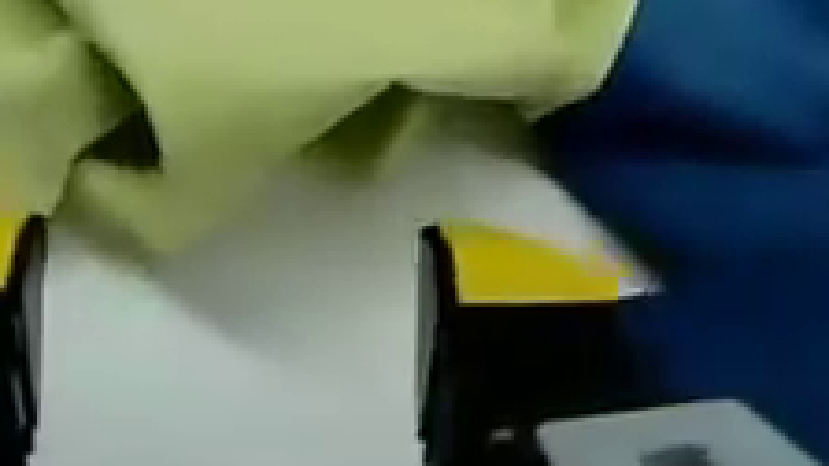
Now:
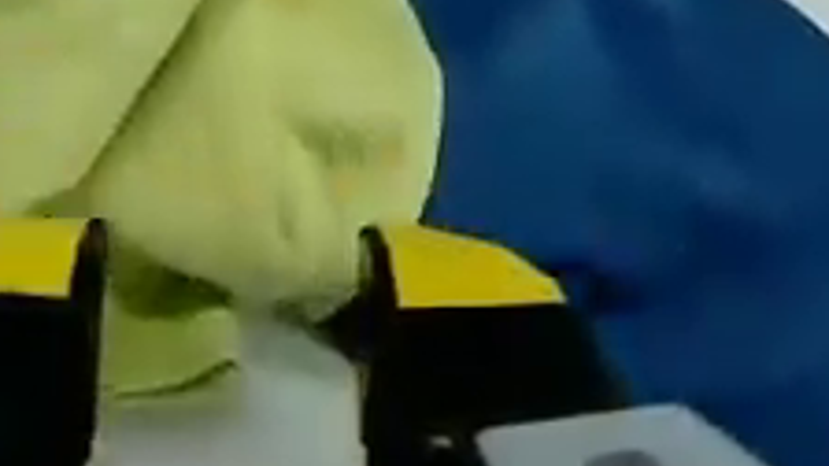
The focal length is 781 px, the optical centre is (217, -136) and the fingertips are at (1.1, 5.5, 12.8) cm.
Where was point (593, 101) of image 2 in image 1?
[760, 17]
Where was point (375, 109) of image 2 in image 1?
[576, 13]
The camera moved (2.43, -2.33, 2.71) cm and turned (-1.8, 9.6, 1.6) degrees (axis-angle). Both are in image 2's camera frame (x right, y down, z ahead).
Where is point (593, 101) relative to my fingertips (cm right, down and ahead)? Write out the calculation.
Match in image 1: (760, 17)
Lens distortion: large, but it has little effect on this depth
With the camera's turn undone = (760, 17) rotated by (1.8, -9.6, -1.6) degrees = (586, -33)
Disparity in y = -33 - 101 = -134 px
Pixels from centre = -33 - (-136) = 103 px
Depth = (focal length * move down - pixels from centre * move ahead) / disparity = (781 * (-2.33) - 103 * 2.71) / (-134) = (-1819.73 - 279.13) / (-134) = -2098.86 / (-134) = 15.7 cm
Right of the camera ≈ 8.5 cm
Down from the camera ≈ 5.4 cm
From the fingertips = (right, down, depth) - fingertips = (8.5, 5.4, 15.7) - (1.1, 5.5, 12.8) = (7.4, -0.1, 2.9) cm
Between the fingers? no
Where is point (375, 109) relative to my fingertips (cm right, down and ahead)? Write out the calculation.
Match in image 1: (576, 13)
Lens distortion: large, but it has little effect on this depth
With the camera's turn undone = (576, 13) rotated by (1.8, -9.6, -1.6) degrees = (430, -28)
Disparity in y = -28 - 109 = -137 px
Pixels from centre = -28 - (-136) = 108 px
Depth = (focal length * move down - pixels from centre * move ahead) / disparity = (781 * (-2.33) - 108 * 2.71) / (-137) = (-1819.73 - 292.68) / (-137) = -2112.41 / (-137) = 15.4 cm
Right of the camera ≈ 3.3 cm
Down from the camera ≈ 5.1 cm
From the fingertips = (right, down, depth) - fingertips = (3.3, 5.1, 15.4) - (1.1, 5.5, 12.8) = (2.2, -0.4, 2.6) cm
Between the fingers? no
